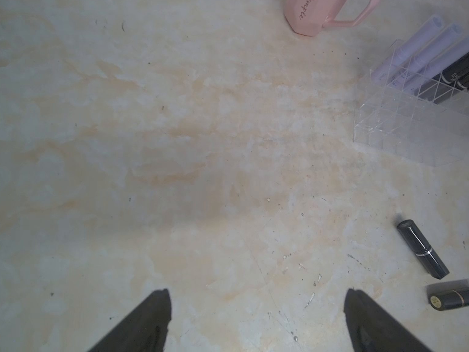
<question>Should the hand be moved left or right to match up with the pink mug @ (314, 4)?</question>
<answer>right</answer>
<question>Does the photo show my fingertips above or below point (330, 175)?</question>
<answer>below</answer>
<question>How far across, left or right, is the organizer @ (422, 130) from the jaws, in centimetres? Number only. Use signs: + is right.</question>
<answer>26.6</answer>
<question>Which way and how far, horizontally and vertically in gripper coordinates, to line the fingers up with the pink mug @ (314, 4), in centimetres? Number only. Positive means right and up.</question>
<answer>[7.9, 15.5]</answer>
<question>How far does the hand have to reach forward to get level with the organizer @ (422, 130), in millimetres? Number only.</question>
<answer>255</answer>
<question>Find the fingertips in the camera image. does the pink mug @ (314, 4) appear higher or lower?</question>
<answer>higher</answer>
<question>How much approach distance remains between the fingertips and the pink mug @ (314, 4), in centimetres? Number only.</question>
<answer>25.6</answer>
